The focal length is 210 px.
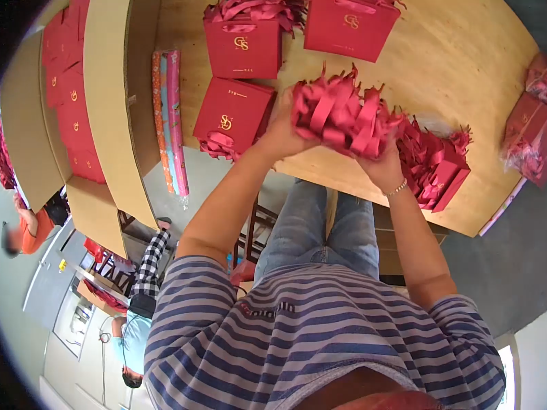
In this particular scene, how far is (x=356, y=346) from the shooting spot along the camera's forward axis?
137mm

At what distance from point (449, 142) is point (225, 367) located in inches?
25.11

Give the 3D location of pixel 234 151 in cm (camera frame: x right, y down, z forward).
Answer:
(-8.7, -11.8, 44.9)

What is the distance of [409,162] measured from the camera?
16.04 inches

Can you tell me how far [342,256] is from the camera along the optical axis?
1.749ft

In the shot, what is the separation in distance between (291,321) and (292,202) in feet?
1.609

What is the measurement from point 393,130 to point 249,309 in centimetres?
34.5

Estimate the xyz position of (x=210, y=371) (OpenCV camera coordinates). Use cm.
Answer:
(-5.6, 13.2, 12.5)

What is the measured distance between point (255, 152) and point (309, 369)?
307mm

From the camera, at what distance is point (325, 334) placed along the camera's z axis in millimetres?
163

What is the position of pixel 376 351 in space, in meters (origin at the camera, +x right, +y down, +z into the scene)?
(0.083, 0.126, 0.132)

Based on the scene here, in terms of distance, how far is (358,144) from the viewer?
0.284 meters

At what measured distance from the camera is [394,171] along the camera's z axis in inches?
12.46

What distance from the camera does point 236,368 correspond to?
0.446 ft

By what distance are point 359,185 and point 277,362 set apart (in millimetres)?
519

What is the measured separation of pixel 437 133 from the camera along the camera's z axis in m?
0.367

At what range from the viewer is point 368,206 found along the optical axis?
0.670 m

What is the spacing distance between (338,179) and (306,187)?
0.146 m
